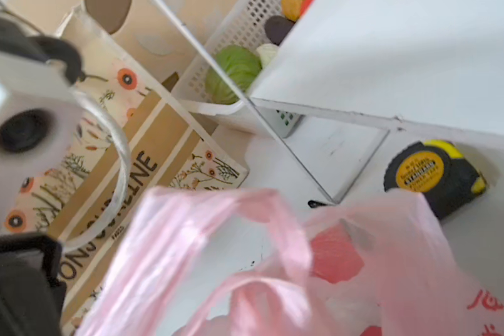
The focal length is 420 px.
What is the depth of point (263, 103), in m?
0.37
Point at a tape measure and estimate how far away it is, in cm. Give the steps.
Pixel: (431, 172)
Endpoints: (396, 155), (477, 197)
Apparent size = sqrt((477 - 396)^2 + (197 - 155)^2) = 91 px
Real size: about 7.6 cm
Depth = focal length * real size / apparent size = 420 * 7.6 / 91 = 35.1 cm
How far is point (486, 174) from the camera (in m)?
0.37
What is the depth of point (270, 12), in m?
0.78
